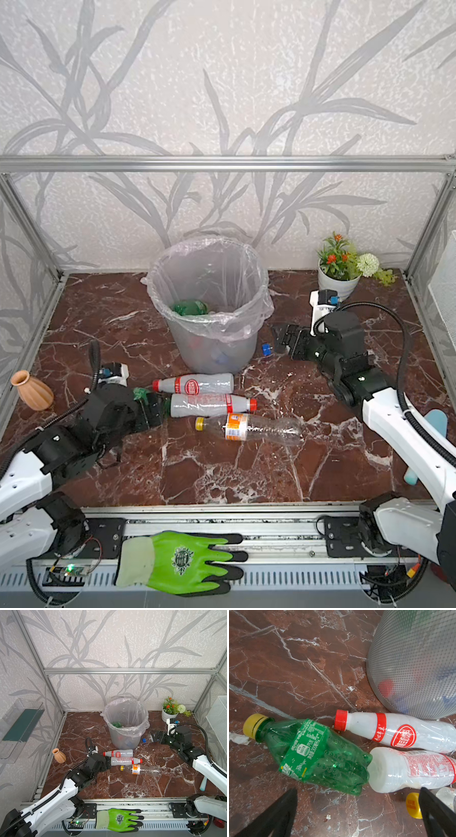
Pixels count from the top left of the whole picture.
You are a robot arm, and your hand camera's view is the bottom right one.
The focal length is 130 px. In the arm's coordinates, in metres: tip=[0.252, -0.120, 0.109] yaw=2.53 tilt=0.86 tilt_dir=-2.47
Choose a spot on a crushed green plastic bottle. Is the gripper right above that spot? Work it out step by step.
Crushed green plastic bottle: at (322, 755)
Where the gripper would land: (340, 788)
Error right in the picture ≈ -0.023 m
Error up in the picture ≈ 0.034 m
Picture right, in the arm's axes = (cos(yaw), sin(yaw)) = (cos(2.53), sin(2.53)) = (-0.819, 0.574)
Picture up, in the arm's axes = (-sin(yaw), cos(yaw)) = (-0.574, -0.819)
Move = error right * picture right + error up * picture up = -0.023 * (-0.819, 0.574) + 0.034 * (-0.574, -0.819) = (-0.001, -0.041) m
Goal = tip + move = (0.252, -0.120) + (-0.001, -0.041) = (0.251, -0.161) m
Distance to move = sqrt((-0.001)^2 + (-0.041)^2) = 0.041 m
Lined up (within 0.02 m)? 0.041 >= 0.02, so no
